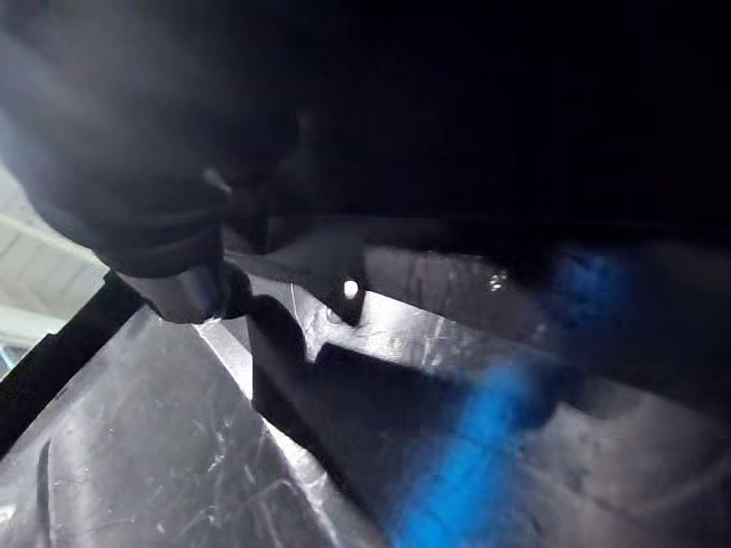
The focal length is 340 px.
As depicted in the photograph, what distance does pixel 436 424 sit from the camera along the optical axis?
0.07 m

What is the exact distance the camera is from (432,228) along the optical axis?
3.44 inches

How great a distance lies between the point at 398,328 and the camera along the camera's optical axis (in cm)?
8.3

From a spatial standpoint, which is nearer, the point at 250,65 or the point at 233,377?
the point at 250,65

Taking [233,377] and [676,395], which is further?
[233,377]

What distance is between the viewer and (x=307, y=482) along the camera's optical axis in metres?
0.08

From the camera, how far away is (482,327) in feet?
0.24

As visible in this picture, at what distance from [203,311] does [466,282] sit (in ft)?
0.21

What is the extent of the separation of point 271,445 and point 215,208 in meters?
0.06

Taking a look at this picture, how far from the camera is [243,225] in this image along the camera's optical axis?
10.3cm

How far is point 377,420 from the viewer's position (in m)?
0.08

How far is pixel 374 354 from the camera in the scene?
83 mm

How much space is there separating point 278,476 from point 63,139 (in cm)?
7.9

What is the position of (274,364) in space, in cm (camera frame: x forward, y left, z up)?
(9.8, 2.3, -2.3)

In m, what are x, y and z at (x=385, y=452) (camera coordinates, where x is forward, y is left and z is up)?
(0.074, -0.006, -0.036)

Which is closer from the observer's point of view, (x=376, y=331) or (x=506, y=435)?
(x=506, y=435)

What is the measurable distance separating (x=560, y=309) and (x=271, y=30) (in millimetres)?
64

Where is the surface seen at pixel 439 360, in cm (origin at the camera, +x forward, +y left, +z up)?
(7.4, -1.8, -1.6)

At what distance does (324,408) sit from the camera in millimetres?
83

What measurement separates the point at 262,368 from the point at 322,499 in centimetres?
3.8

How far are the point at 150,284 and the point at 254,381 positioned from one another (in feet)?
0.13

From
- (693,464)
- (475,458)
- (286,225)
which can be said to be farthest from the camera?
(286,225)

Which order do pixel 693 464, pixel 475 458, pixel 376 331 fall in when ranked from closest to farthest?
pixel 693 464
pixel 475 458
pixel 376 331
